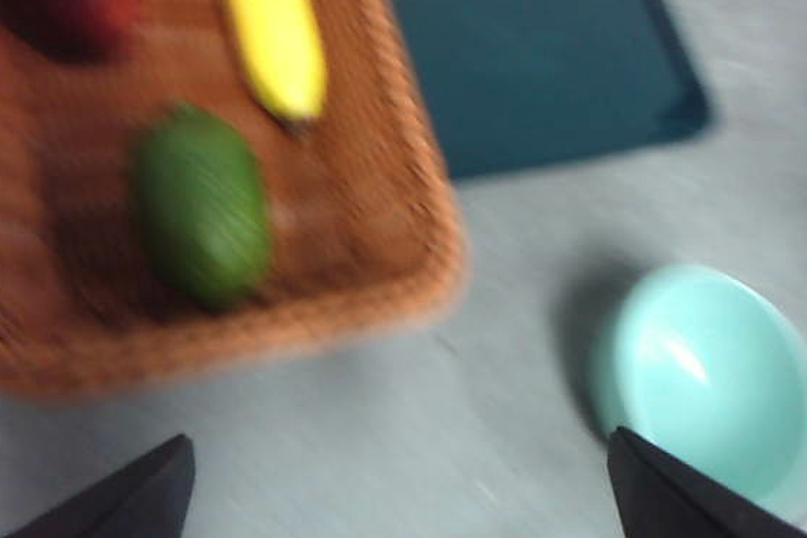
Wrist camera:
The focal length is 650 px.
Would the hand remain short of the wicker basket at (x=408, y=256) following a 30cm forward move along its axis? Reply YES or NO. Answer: NO.
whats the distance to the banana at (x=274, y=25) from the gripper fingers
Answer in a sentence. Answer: Measured at the fingertips, my distance to the banana at (x=274, y=25) is 25.2cm.
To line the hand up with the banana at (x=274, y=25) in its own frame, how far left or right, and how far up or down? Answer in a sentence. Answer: To line the gripper up with the banana at (x=274, y=25) in its own frame, it should move 6.2cm to the left and 8.0cm up.
